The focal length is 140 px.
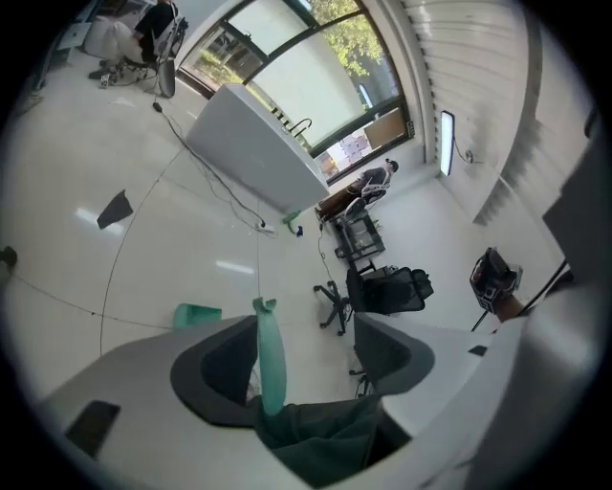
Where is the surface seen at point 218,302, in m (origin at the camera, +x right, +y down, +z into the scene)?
(-0.760, 0.492, 1.018)

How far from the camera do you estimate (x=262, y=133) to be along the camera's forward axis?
1438 mm

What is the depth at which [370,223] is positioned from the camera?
15.505 ft

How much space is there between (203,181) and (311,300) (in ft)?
7.274

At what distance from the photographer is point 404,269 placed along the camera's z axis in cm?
251.1

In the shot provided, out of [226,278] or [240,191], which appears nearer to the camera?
[226,278]

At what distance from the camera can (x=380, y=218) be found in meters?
5.154

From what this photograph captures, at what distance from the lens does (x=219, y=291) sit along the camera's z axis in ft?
3.519

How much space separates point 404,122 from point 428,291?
204.02 inches

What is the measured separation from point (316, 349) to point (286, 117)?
5060 millimetres

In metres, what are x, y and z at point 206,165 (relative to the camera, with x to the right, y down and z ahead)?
(-1.378, -1.021, 1.516)

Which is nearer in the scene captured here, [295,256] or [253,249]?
[253,249]

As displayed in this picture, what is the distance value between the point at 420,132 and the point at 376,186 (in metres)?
2.912

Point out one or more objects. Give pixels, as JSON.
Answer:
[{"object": "pan", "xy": [196, 313]}, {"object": "green handle", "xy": [270, 368]}]

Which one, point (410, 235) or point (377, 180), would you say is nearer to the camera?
point (377, 180)

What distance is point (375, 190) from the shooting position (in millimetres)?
3654

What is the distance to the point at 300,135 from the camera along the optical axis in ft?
11.993

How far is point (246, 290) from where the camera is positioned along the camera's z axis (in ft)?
4.297
